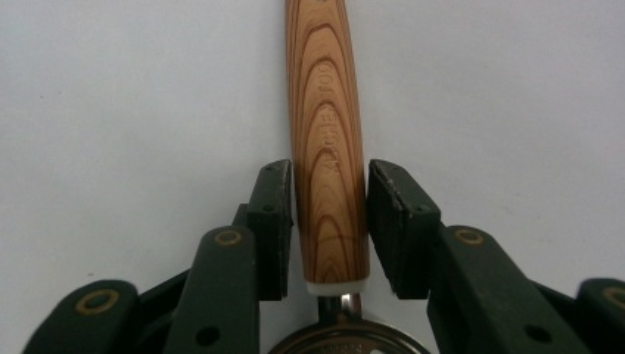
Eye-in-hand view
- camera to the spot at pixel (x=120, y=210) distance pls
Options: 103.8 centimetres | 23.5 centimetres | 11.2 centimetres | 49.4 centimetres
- 11.2 centimetres
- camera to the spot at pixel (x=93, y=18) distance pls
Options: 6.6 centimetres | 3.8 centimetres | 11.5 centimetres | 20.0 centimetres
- 11.5 centimetres
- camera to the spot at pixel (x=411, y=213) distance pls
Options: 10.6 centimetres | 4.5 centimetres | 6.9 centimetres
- 6.9 centimetres
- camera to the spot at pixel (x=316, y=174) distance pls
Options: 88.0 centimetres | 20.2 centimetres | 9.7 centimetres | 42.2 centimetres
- 9.7 centimetres
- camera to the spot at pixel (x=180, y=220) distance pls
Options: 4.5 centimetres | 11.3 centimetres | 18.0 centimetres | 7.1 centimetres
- 11.3 centimetres
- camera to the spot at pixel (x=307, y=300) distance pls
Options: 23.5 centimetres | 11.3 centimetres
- 11.3 centimetres
